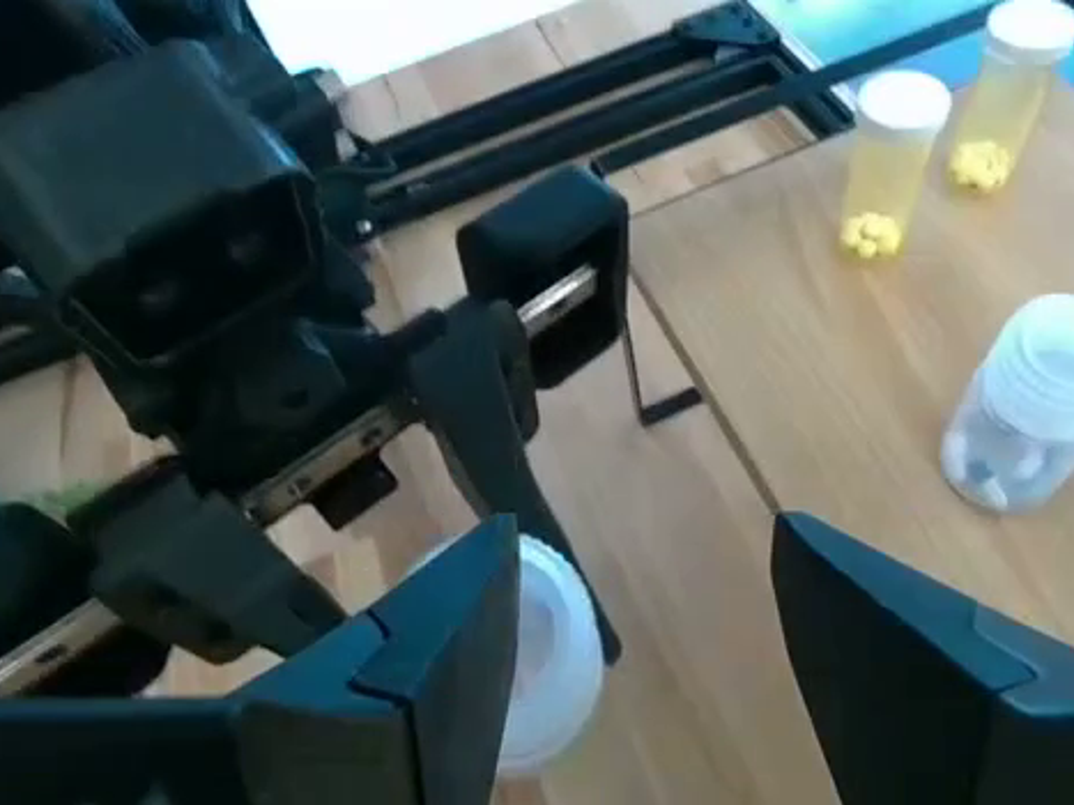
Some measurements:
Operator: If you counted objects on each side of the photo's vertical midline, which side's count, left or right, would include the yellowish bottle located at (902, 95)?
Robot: Right.
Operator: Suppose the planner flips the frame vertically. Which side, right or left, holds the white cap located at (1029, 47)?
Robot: Right.
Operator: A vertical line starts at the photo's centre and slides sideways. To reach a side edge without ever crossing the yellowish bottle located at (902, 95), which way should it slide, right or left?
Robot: Left.
